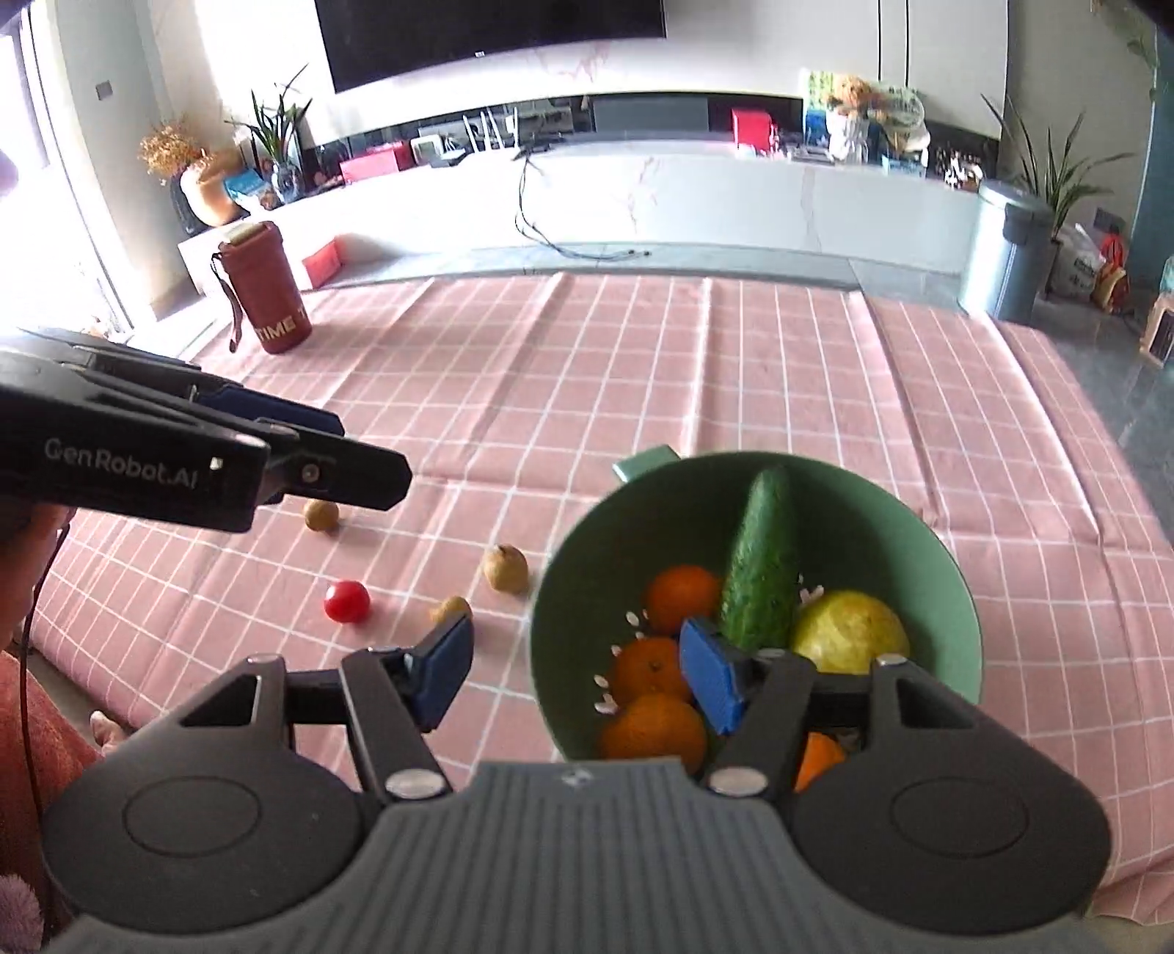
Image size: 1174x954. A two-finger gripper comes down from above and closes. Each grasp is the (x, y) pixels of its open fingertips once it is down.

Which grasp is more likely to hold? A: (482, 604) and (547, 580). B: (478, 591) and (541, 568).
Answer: B

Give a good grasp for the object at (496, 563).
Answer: [[489, 617], [526, 542]]

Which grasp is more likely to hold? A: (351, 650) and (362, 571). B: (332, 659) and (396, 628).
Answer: A

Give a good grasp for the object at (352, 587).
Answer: [[323, 634], [382, 586]]

